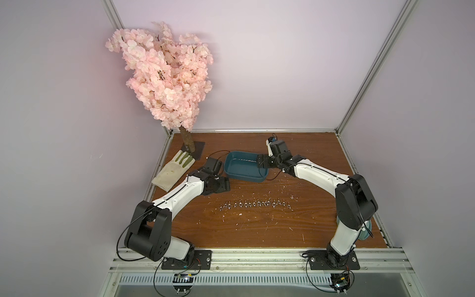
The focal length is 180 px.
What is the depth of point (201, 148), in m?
1.145
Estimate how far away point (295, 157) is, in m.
0.686
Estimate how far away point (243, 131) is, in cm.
128.2
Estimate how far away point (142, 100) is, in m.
0.718
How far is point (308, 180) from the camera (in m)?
0.617
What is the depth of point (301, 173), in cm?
63.0
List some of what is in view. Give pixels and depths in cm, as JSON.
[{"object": "pink artificial blossom tree", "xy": [171, 79], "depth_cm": 73.0}]
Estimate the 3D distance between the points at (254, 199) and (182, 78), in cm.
66.2
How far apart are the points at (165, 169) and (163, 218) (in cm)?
66.4
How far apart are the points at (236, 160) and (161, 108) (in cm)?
50.1
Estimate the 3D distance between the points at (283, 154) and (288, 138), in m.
0.519
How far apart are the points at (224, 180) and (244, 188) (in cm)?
19.4
